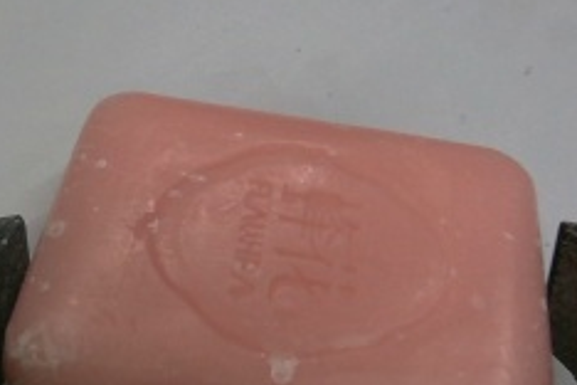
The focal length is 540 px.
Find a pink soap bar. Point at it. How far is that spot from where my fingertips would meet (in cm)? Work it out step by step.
Where the fingertips would meet: pixel (277, 243), depth ≈ 11.4 cm
Pink soap bar: pixel (279, 302), depth ≈ 7.5 cm
Ahead = object depth - fingertip depth = 7.5 - 11.4 = -3.9 cm
Right of the fingertips ≈ -0.3 cm
Down from the fingertips ≈ 0.6 cm
Total distance = √(ahead² + right² + down²) = √((-3.9)² + (-0.3)² + 0.6²) = 4.0 cm
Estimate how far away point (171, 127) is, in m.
0.088
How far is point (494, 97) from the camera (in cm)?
13.1
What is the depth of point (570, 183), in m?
0.120
